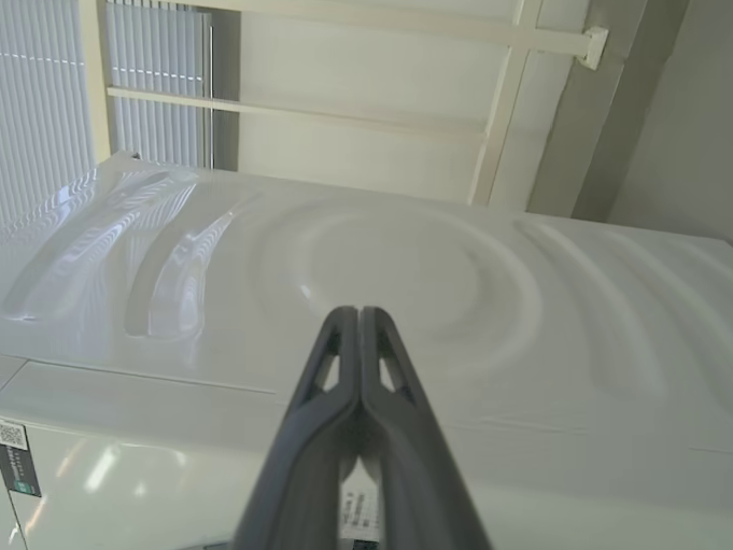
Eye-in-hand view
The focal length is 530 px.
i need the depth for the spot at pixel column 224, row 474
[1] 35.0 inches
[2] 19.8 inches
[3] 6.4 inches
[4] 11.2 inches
4
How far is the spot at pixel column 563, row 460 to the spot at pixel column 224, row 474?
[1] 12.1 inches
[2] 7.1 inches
2
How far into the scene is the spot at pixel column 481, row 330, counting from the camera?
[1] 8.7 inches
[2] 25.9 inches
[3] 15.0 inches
3
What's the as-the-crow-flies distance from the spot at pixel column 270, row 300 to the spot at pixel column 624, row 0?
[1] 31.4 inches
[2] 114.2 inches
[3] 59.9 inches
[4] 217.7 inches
1
